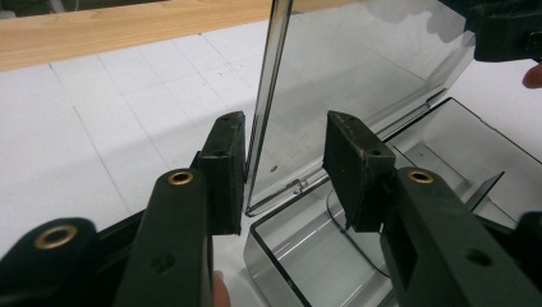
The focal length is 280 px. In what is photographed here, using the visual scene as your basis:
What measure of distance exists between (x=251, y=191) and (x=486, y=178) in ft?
0.626

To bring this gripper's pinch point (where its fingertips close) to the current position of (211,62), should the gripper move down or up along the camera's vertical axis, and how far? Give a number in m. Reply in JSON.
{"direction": "up", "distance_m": 0.074}

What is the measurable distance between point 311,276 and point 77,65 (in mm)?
218

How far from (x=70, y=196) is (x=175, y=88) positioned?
102 millimetres

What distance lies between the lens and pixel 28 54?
22.5 centimetres

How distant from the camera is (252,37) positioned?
0.273m

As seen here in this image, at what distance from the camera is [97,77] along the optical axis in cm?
20.1

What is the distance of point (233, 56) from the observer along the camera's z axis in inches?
9.77

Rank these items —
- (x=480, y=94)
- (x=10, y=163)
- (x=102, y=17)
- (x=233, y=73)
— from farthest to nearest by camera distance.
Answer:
(x=480, y=94)
(x=102, y=17)
(x=233, y=73)
(x=10, y=163)

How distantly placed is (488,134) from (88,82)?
28.2 centimetres

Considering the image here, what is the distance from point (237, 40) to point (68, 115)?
15.6 cm

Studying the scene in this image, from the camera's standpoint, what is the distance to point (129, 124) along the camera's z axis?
0.183 metres

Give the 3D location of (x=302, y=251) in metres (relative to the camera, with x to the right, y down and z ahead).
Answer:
(0.017, 0.055, 0.155)

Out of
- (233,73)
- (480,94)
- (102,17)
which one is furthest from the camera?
(480,94)

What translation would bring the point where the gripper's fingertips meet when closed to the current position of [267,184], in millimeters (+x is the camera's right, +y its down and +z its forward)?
(-6, 17, 2)

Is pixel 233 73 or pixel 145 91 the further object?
pixel 233 73

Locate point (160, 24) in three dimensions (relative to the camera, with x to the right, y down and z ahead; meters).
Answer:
(-0.116, -0.135, 0.288)

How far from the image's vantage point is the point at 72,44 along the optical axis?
24.2cm

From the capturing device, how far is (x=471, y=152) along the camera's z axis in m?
0.202

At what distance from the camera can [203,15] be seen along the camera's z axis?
1.037ft

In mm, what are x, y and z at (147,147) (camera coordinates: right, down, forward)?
(-78, -4, 175)

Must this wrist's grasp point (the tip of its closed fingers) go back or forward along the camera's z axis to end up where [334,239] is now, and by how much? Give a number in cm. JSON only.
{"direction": "forward", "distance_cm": 5.6}

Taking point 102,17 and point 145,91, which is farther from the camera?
point 102,17

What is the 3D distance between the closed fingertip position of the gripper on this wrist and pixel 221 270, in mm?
78

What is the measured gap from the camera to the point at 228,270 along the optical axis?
14.2 centimetres

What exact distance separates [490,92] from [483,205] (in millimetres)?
177
